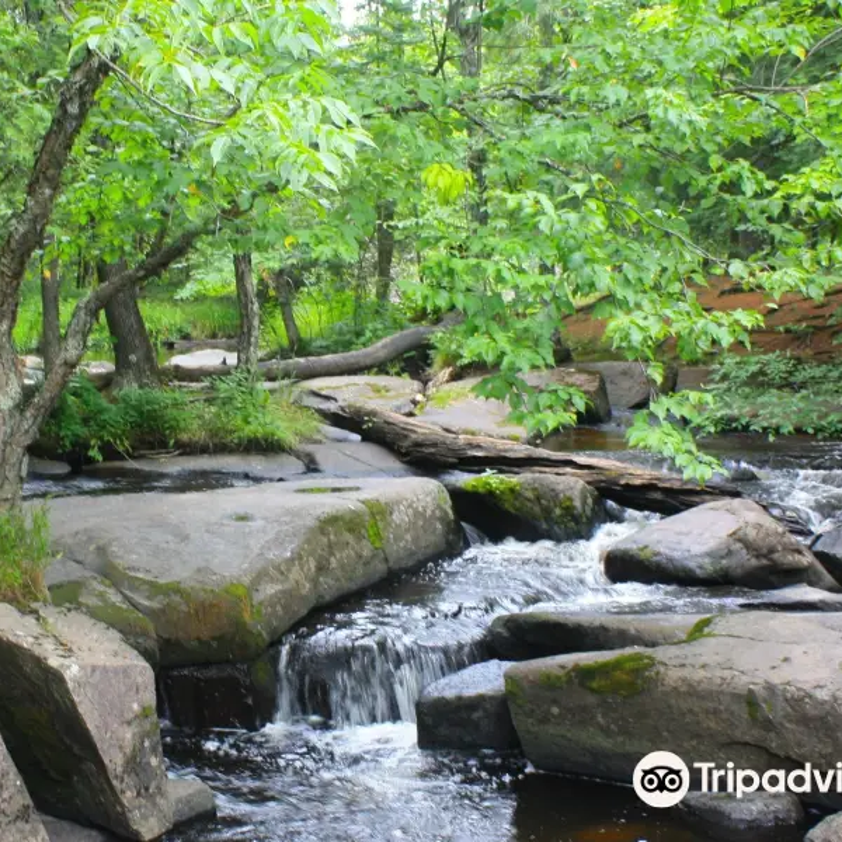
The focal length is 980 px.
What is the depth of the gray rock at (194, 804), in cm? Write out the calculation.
Endpoints: (169, 801), (215, 801)
Real size ≈ 21.8 cm
Size in the image = 215 - 169 = 46 px
Distance from the camera = focal length · real size / size in the image = 980 · 21.8 / 46 = 464.4 cm
